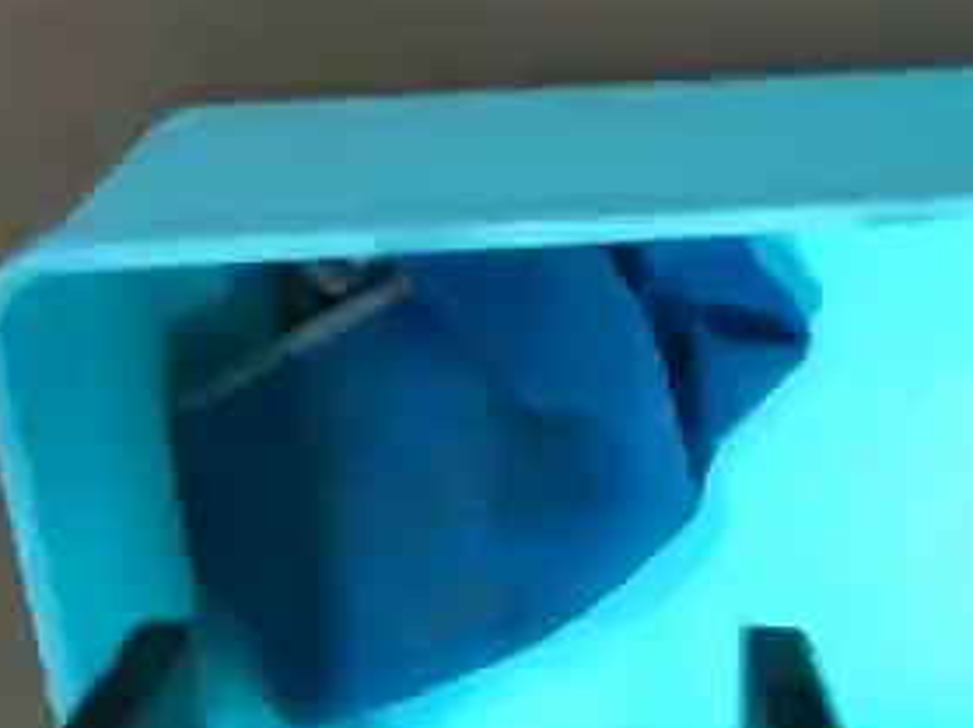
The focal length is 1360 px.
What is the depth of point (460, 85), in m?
0.297
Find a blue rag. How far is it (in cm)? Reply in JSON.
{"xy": [467, 446], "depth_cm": 30.4}
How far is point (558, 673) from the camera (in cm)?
35.3
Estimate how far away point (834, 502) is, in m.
0.342
